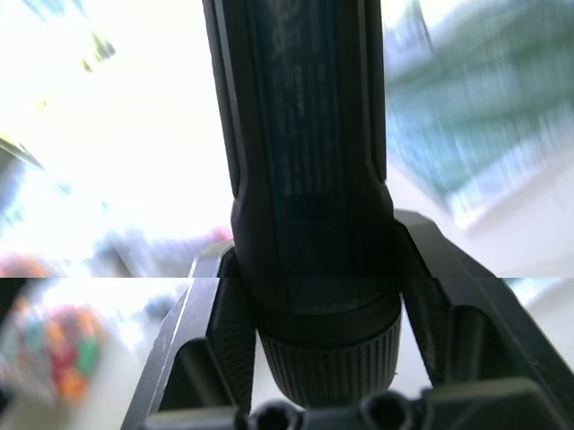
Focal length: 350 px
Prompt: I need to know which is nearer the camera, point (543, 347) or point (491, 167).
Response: point (543, 347)

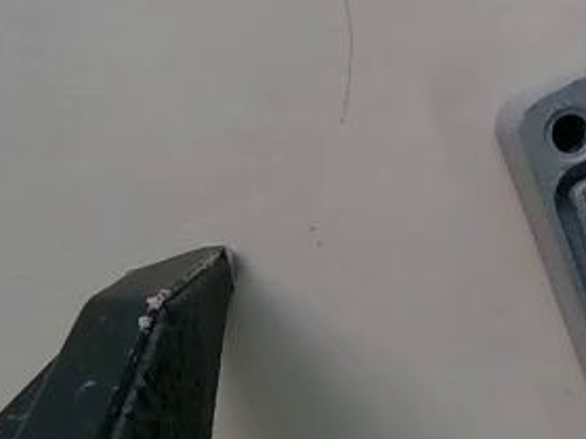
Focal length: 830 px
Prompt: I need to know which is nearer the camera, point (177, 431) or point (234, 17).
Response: point (177, 431)

